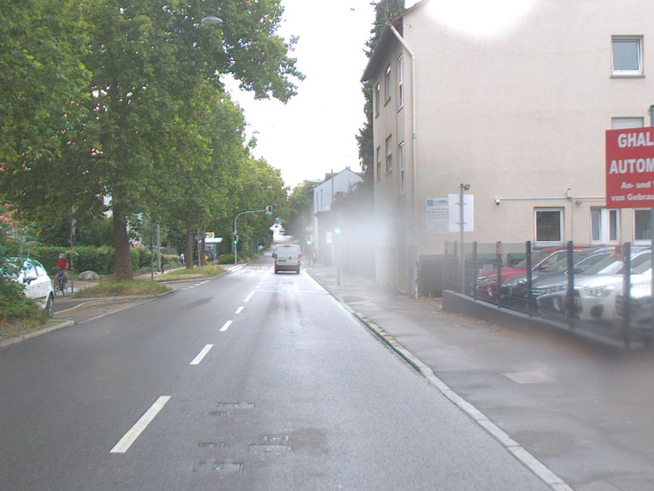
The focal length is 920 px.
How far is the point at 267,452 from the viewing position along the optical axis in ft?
24.3

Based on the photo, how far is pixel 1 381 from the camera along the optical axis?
11.5m

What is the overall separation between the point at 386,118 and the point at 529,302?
23.4 m

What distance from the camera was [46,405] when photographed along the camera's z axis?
9.67m

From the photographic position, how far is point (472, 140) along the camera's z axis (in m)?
33.3

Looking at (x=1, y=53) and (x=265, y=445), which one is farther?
(x=1, y=53)

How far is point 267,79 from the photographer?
4315 cm

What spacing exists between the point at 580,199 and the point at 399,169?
6.90m

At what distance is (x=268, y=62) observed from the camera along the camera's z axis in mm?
38093

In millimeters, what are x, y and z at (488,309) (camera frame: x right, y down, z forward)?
(3540, 1338, 20249)

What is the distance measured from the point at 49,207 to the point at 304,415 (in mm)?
28505

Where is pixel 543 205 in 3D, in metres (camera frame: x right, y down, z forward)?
(7.84, -1.37, 33.41)

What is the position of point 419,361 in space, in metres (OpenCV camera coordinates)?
(1.35, 1.62, 13.43)

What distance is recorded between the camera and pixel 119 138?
33.0 m

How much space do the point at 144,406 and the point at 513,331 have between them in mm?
9458

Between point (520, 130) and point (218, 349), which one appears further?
point (520, 130)

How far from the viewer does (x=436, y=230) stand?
109 feet

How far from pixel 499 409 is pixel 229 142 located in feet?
171

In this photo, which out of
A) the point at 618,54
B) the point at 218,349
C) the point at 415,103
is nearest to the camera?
the point at 218,349

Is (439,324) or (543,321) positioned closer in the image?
(543,321)

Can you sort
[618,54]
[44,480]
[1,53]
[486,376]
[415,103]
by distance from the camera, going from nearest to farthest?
1. [44,480]
2. [486,376]
3. [1,53]
4. [415,103]
5. [618,54]

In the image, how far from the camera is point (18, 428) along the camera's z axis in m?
8.26

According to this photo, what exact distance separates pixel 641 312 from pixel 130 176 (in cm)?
2380
